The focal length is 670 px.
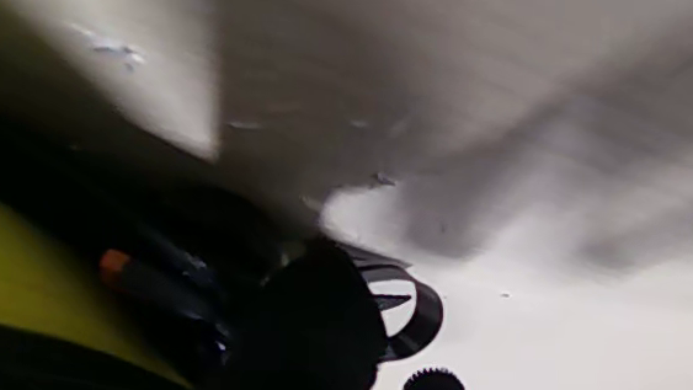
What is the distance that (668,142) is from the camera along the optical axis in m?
0.099

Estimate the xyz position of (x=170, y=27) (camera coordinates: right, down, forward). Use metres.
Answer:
(-0.024, -0.023, 0.102)

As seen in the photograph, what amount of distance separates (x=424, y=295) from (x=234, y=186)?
0.221 ft

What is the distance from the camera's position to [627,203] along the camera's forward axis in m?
0.120

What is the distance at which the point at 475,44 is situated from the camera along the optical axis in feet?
0.294

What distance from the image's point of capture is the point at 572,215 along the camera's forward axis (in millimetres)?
129

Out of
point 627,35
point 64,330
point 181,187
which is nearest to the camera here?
point 627,35

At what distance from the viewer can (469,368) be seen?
28.6 centimetres

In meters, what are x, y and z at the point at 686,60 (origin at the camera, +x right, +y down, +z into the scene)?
(0.043, -0.017, 0.082)

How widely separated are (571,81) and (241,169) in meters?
0.072

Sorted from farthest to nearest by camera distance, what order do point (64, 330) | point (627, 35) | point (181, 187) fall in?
1. point (181, 187)
2. point (64, 330)
3. point (627, 35)

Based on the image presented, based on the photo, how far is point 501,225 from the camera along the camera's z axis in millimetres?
141

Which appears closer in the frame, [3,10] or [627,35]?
[627,35]

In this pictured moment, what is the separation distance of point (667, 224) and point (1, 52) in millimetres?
119

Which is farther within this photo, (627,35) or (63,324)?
(63,324)

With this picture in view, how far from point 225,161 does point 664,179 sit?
0.083 m

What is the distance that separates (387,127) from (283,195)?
0.133ft

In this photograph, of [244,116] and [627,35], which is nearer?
[627,35]

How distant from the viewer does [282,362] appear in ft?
0.269

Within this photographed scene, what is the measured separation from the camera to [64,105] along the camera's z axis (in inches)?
5.16

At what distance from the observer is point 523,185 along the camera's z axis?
0.401ft

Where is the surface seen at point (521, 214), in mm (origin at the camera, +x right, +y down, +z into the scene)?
(36, 4, 134)

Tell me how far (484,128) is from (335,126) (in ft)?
0.083
